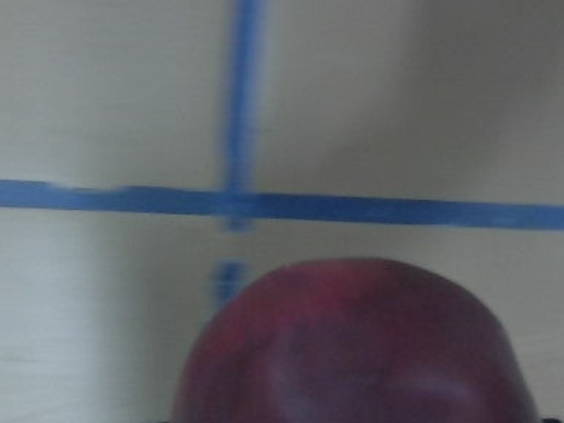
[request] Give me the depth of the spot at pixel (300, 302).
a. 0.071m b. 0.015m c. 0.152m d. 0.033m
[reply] c.
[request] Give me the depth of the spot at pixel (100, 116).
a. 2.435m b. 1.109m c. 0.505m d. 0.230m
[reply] d.
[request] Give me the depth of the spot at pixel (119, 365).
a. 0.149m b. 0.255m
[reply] b.
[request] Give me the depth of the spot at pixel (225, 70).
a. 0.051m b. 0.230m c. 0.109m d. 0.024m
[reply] b.
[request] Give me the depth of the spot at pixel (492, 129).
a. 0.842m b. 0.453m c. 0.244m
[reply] c.
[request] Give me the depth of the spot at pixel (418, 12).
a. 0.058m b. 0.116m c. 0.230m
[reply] c.
